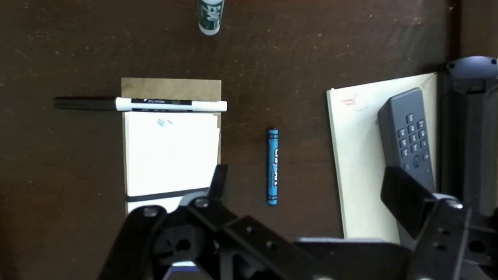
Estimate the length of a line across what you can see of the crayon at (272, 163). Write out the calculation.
Physical size ≈ 7.5 cm
Edges: (272, 128), (272, 205)
Size in pixels = 205 - 128 = 77 px
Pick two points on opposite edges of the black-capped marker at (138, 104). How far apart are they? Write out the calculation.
Physical size ≈ 13.5 cm
Edges: (53, 101), (226, 108)
Size in pixels = sqrt((226 - 53)^2 + (108 - 101)^2) = 173 px
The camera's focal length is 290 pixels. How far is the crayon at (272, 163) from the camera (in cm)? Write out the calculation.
Distance = focal length * physical size / size in pixels = 290 * 7.5 / 77 = 28.2 cm
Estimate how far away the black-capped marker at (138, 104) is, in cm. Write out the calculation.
Distance = focal length * physical size / size in pixels = 290 * 13.5 / 173 = 22.6 cm
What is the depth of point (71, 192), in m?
0.252
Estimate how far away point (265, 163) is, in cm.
27.6
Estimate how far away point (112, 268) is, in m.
0.081
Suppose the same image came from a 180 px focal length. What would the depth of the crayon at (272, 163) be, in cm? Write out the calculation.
Distance = focal length * physical size / size in pixels = 180 * 7.5 / 77 = 17.5 cm
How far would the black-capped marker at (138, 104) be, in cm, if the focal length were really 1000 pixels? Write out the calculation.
Distance = focal length * physical size / size in pixels = 1000 * 13.5 / 173 = 78.0 cm
